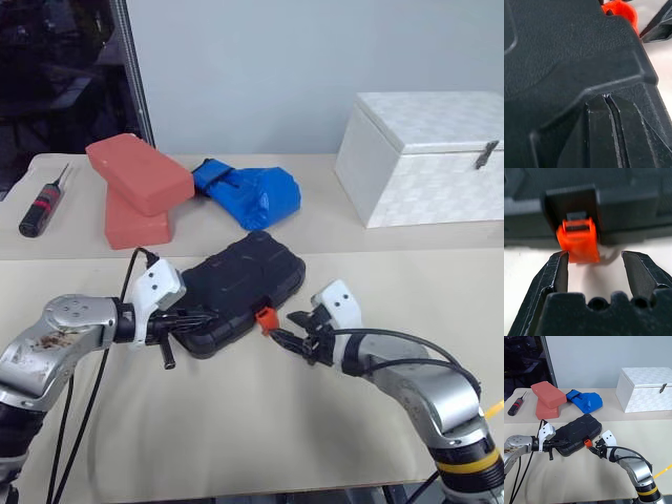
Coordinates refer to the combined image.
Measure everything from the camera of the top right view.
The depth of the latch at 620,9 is 162 mm.
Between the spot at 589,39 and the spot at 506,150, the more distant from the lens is the spot at 589,39.
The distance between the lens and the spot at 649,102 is 110 mm.
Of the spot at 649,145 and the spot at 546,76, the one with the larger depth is the spot at 546,76.
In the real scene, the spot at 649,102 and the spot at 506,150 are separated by 59 mm, point to point.
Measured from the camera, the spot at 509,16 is 124 mm away.
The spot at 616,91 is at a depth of 108 mm.
